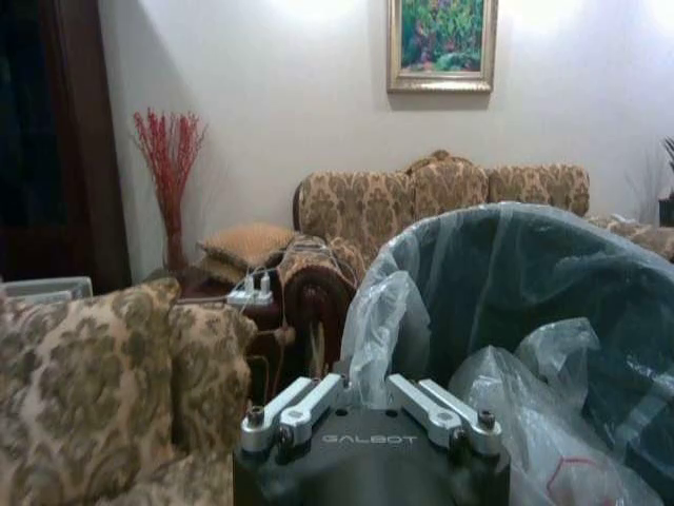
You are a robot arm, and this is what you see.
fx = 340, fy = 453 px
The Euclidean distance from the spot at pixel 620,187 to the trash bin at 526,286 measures 3.4m.
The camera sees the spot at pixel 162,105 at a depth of 2.3m.
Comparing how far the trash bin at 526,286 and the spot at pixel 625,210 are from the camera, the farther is the spot at pixel 625,210.
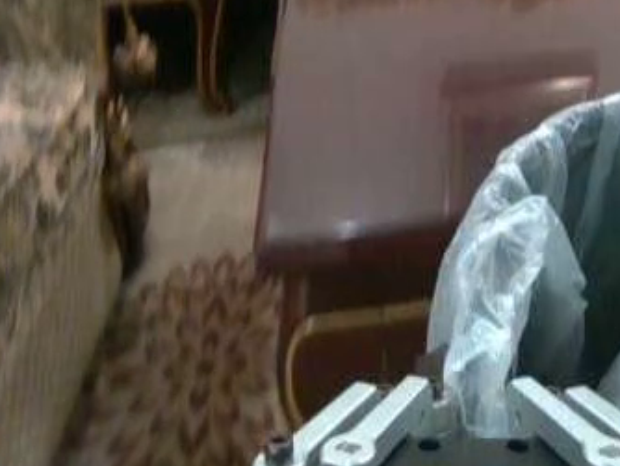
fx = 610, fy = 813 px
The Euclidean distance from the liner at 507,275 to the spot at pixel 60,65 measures 1.2m.
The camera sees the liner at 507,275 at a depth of 0.2m.
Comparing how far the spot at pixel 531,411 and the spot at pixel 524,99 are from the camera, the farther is the spot at pixel 524,99.
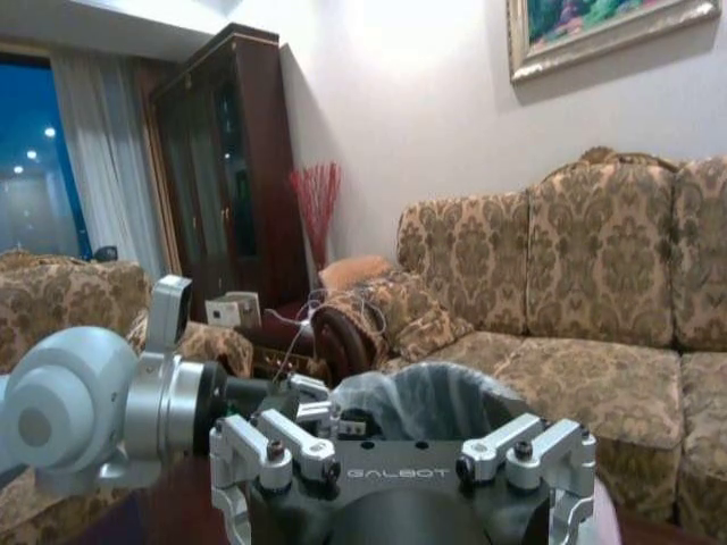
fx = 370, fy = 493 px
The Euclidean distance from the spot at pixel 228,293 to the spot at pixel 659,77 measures 2.9m.
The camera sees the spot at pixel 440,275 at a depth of 2.0m.
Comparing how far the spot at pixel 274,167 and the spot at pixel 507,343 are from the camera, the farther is the spot at pixel 274,167.
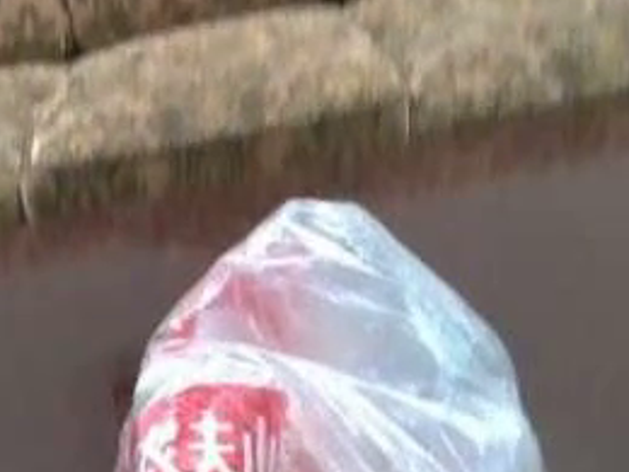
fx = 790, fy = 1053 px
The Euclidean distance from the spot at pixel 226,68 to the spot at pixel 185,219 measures 0.5m.
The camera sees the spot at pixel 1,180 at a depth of 1.1m.
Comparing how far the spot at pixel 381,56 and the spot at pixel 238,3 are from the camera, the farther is the spot at pixel 238,3.
